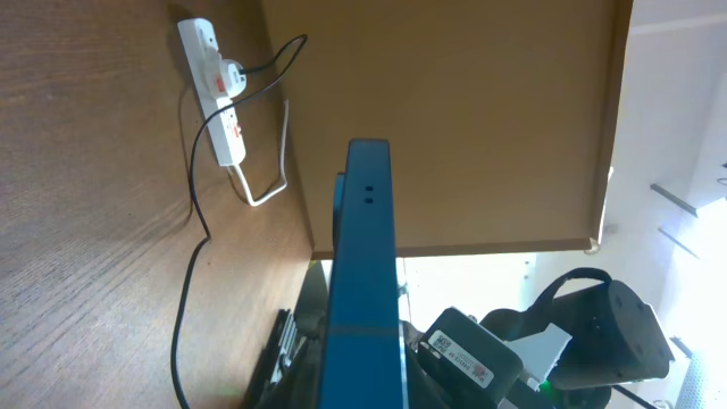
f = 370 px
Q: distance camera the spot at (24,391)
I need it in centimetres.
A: The depth is 25.6 centimetres.
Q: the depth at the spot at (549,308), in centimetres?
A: Maybe 24.9 centimetres.
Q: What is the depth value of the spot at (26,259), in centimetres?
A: Estimated at 26.6 centimetres.
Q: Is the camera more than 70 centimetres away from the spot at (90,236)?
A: no
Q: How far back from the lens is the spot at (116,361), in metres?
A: That's 0.335 metres.
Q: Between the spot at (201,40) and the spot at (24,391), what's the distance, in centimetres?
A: About 43.4 centimetres apart.
